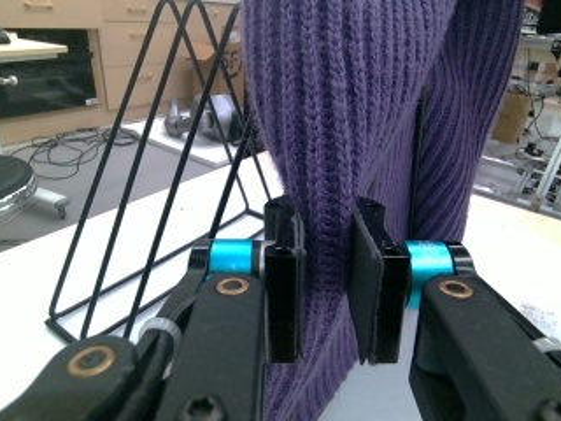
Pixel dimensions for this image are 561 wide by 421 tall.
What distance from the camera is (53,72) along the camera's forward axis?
230.9 cm

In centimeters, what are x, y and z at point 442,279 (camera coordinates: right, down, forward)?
(3.1, 1.3, 7.1)

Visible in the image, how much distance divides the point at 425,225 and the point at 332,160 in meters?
0.127

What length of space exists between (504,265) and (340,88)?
0.974 feet

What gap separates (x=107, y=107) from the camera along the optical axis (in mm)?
2617

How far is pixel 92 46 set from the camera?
2.405 m

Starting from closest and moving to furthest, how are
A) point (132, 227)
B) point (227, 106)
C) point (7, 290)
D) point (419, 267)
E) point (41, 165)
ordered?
point (419, 267)
point (7, 290)
point (132, 227)
point (41, 165)
point (227, 106)

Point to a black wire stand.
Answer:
(149,167)

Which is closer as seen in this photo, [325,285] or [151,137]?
[325,285]

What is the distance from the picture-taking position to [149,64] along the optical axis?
274.5 cm

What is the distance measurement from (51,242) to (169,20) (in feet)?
9.562

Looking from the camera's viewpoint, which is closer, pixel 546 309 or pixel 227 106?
pixel 546 309

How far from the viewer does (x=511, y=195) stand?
6.365 ft

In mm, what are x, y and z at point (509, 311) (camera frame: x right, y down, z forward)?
(40, 18, 66)

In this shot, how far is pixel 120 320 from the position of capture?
23.4cm

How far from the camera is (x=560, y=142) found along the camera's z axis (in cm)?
173.1

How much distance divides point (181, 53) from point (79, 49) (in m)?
0.756

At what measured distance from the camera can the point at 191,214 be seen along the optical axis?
0.356 m
